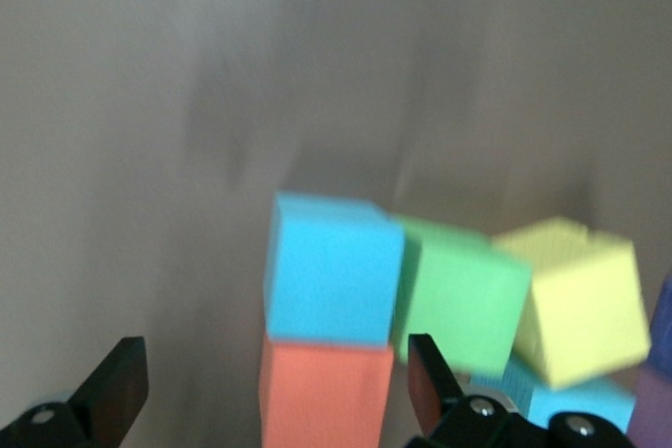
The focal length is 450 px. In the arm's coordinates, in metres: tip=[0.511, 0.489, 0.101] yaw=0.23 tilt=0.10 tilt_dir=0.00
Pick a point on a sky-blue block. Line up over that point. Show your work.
Sky-blue block: at (599, 396)
Spot straight below the gripper: (273, 294)
Offset right in the picture ≈ 0.174 m
Offset up in the picture ≈ -0.069 m
Picture right, in the arm's axes = (cos(yaw), sin(yaw)) = (cos(0.23), sin(0.23)) = (0.974, 0.228)
Picture up, in the arm's axes = (-sin(yaw), cos(yaw)) = (-0.228, 0.974)
Move = offset right * picture right + offset up * picture up = 0.174 * (0.974, 0.228) + (-0.069) * (-0.228, 0.974) = (0.185, -0.028) m
Target = tip + move = (0.511, 0.489) + (0.185, -0.028) = (0.696, 0.461) m
Distance to move = sqrt(0.185^2 + (-0.028)^2) = 0.187 m
Lined up to begin with (within 0.02 m)? 0.187 >= 0.02, so no
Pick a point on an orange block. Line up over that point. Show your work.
Orange block: at (323, 394)
Spot straight below the gripper: (273, 294)
Offset right in the picture ≈ 0.023 m
Offset up in the picture ≈ -0.048 m
Picture right, in the arm's axes = (cos(yaw), sin(yaw)) = (cos(0.23), sin(0.23)) = (0.974, 0.228)
Picture up, in the arm's axes = (-sin(yaw), cos(yaw)) = (-0.228, 0.974)
Move = offset right * picture right + offset up * picture up = 0.023 * (0.974, 0.228) + (-0.048) * (-0.228, 0.974) = (0.033, -0.042) m
Target = tip + move = (0.511, 0.489) + (0.033, -0.042) = (0.544, 0.447) m
Distance to move = sqrt(0.033^2 + (-0.042)^2) = 0.053 m
Lined up to begin with (within 0.02 m)? 0.053 >= 0.02, so no
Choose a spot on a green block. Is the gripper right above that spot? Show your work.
Green block: at (463, 290)
Spot straight below the gripper: (273, 294)
Offset right in the picture ≈ 0.093 m
Offset up in the picture ≈ -0.004 m
Picture right, in the arm's axes = (cos(yaw), sin(yaw)) = (cos(0.23), sin(0.23)) = (0.974, 0.228)
Picture up, in the arm's axes = (-sin(yaw), cos(yaw)) = (-0.228, 0.974)
Move = offset right * picture right + offset up * picture up = 0.093 * (0.974, 0.228) + (-0.004) * (-0.228, 0.974) = (0.091, 0.017) m
Target = tip + move = (0.511, 0.489) + (0.091, 0.017) = (0.602, 0.506) m
Distance to move = sqrt(0.091^2 + 0.017^2) = 0.093 m
Lined up (within 0.02 m)? 0.093 >= 0.02, so no
